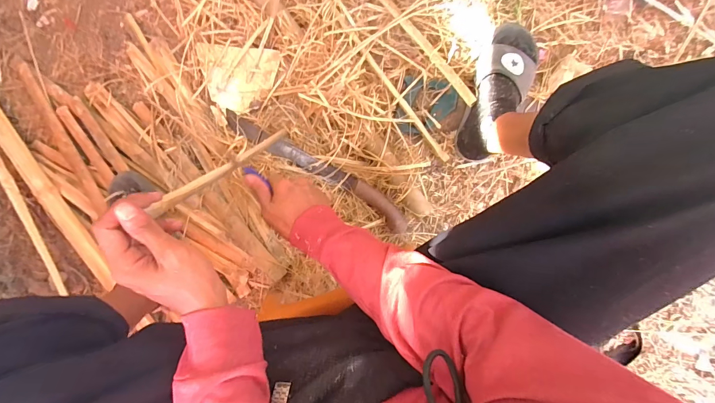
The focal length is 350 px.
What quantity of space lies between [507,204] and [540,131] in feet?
0.441

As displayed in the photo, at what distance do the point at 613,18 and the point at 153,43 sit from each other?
3.005 ft

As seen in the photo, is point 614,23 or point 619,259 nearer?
point 619,259

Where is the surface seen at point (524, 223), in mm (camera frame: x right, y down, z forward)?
(155, 20, 324)

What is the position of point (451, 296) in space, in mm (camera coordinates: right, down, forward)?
(86, 88, 322)

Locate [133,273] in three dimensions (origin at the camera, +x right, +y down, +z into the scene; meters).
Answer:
(-0.190, 0.061, 0.295)

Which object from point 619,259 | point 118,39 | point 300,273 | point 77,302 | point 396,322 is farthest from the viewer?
point 118,39

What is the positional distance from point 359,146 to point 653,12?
1.997ft

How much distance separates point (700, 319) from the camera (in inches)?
26.68

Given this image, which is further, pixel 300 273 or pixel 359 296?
pixel 300 273

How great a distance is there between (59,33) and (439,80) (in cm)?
81.8

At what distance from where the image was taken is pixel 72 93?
28.28 inches

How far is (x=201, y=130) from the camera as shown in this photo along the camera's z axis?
27.11 inches

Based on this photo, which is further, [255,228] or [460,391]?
[255,228]

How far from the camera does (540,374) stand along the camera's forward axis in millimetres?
234

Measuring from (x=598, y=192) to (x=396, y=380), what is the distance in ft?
0.779

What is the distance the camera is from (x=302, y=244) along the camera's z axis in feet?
1.392

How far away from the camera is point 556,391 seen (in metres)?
0.220

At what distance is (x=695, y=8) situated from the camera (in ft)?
2.177

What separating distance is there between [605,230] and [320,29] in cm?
57.5

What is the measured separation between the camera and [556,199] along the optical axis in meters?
0.304

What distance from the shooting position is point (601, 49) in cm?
67.6

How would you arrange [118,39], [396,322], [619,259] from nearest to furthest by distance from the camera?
[619,259] < [396,322] < [118,39]
